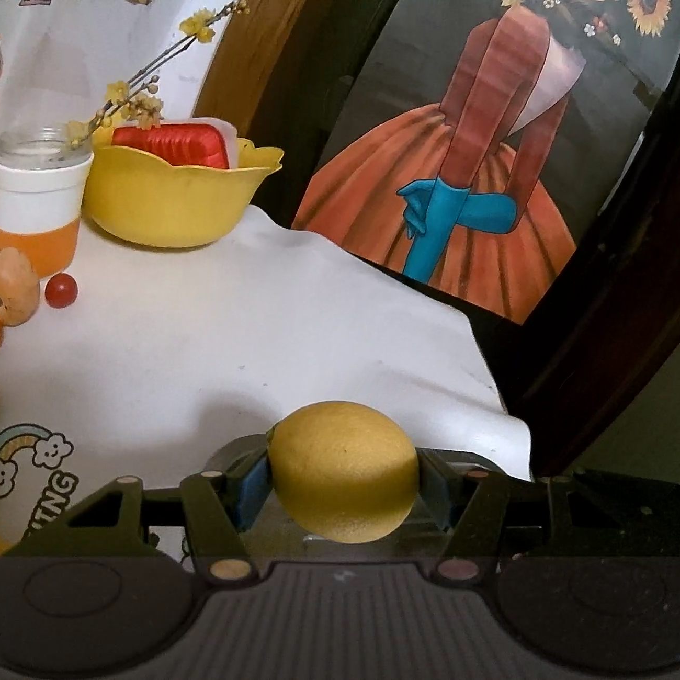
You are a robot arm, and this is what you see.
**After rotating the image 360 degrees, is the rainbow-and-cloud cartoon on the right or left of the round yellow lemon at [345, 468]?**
Left.

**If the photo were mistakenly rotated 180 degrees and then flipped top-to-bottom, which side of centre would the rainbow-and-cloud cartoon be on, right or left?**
Right.

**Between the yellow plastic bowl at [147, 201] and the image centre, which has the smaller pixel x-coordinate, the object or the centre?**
The object.

